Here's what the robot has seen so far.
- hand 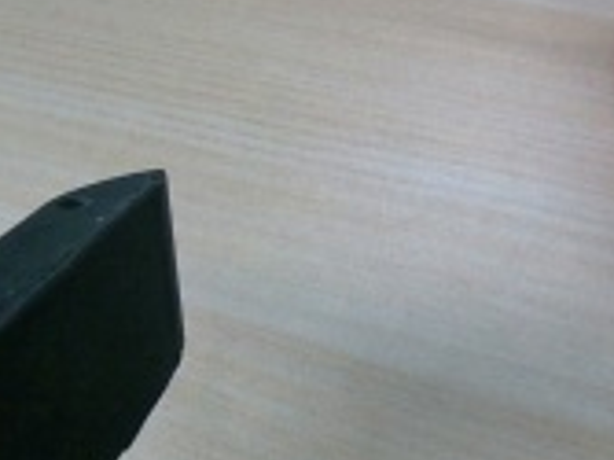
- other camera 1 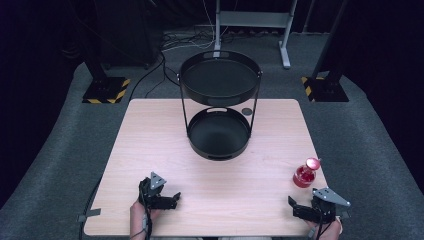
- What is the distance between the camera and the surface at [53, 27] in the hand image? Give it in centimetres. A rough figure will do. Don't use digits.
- Eighteen centimetres.
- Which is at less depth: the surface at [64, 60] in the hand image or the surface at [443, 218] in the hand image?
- The surface at [443, 218] in the hand image.
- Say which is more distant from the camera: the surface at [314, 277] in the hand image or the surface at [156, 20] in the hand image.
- The surface at [156, 20] in the hand image.
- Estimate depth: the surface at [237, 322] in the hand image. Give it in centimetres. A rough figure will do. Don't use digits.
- Thirteen centimetres.
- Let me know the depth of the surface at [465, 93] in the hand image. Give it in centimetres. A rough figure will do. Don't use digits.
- Fifteen centimetres.
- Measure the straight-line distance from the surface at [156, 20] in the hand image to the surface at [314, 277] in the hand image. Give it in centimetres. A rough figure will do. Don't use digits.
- Eight centimetres.
